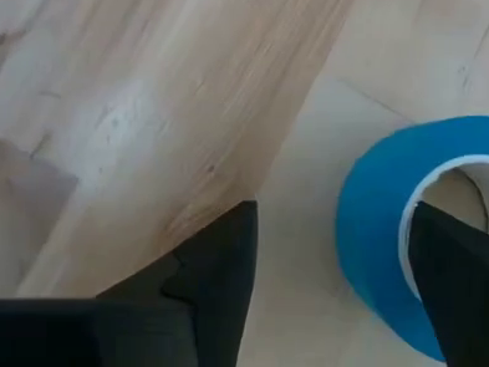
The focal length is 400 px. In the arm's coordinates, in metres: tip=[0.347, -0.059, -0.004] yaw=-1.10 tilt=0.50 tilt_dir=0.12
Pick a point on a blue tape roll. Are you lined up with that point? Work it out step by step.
Blue tape roll: at (387, 174)
Spot straight below the gripper: (328, 216)
Gap right in the image ≈ 0.013 m
Gap up in the image ≈ 0.012 m
Image right, in the arm's axes = (cos(yaw), sin(yaw)) = (cos(-1.10), sin(-1.10)) = (0.454, -0.891)
Image up, in the arm's axes = (-sin(yaw), cos(yaw)) = (0.891, 0.454)
Move = gap right · image right + gap up · image up = 0.013 · (0.454, -0.891) + 0.012 · (0.891, 0.454) = (0.017, -0.006) m
Target = tip + move = (0.347, -0.059) + (0.017, -0.006) = (0.364, -0.065) m
Distance to move = √(0.017² + (-0.006)²) = 0.018 m
Lined up (within 0.02 m)? 0.018 < 0.02, so yes
